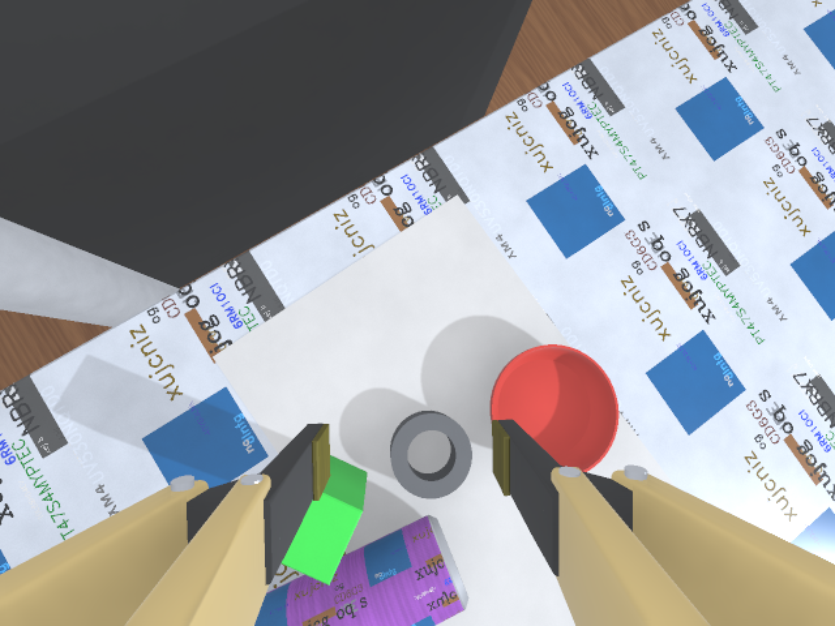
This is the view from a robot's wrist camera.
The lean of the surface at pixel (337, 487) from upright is 0°.
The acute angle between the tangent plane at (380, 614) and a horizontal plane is 5°.
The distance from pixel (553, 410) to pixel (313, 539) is 17.8 centimetres.
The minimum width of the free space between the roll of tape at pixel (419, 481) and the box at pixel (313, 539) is 1.7 centimetres.
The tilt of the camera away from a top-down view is 10°.
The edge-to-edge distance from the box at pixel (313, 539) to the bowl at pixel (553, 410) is 8.8 centimetres.
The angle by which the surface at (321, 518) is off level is 0°.
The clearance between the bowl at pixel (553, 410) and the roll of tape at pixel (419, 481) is 1.7 centimetres.
